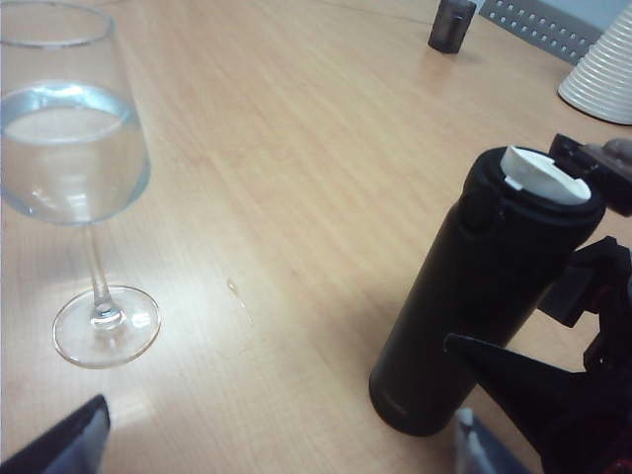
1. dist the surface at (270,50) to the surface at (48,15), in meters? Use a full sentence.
The Euclidean distance from the surface at (270,50) to the surface at (48,15) measures 0.627 meters.
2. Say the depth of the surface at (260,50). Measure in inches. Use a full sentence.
From the viewpoint of this photo, the surface at (260,50) is 31.0 inches away.
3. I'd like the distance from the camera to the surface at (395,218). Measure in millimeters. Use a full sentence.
In camera coordinates, the surface at (395,218) has a depth of 505 millimeters.
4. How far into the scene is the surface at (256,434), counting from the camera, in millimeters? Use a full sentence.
Along the camera's viewing axis, the surface at (256,434) is 301 millimeters out.
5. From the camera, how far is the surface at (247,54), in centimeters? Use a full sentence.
From the lens, the surface at (247,54) is about 76.6 centimeters away.
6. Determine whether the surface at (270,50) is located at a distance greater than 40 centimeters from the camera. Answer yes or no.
yes
